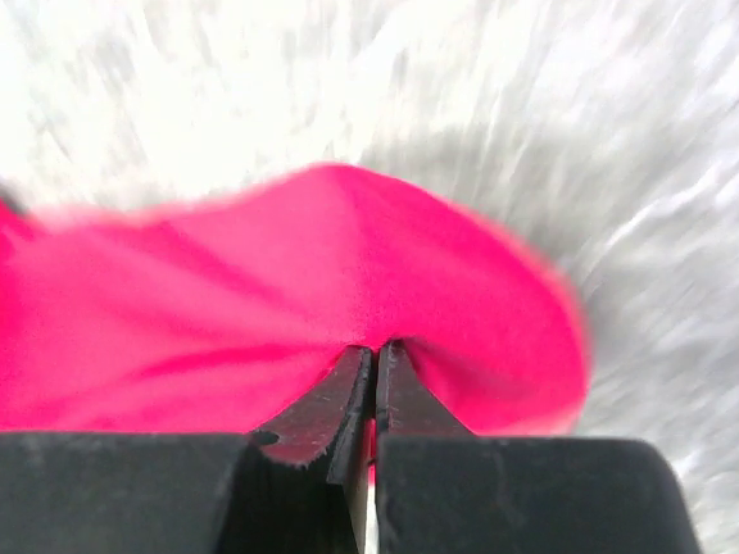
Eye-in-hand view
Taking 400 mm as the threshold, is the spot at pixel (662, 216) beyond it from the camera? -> No.
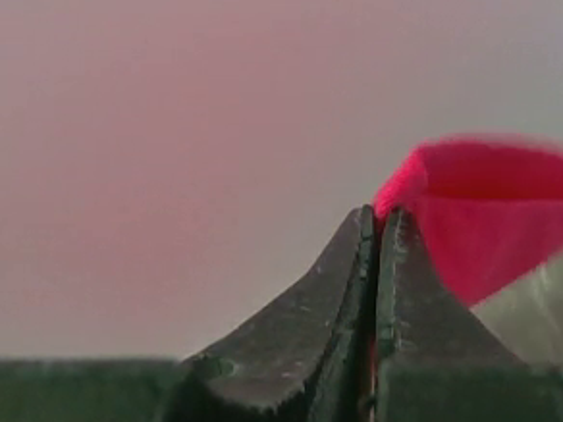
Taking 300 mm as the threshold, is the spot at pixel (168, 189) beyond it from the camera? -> Yes.
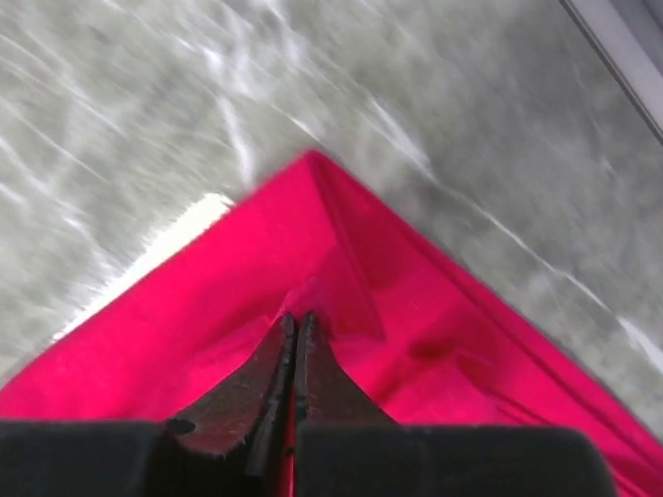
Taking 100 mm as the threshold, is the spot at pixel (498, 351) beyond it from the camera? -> Yes.
